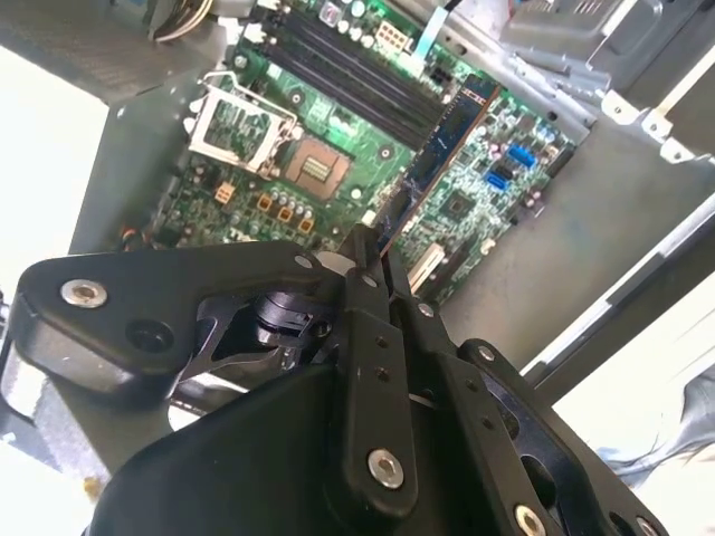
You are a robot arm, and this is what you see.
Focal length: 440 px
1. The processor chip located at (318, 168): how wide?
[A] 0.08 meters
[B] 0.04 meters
B
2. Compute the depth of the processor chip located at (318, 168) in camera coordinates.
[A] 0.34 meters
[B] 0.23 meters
A
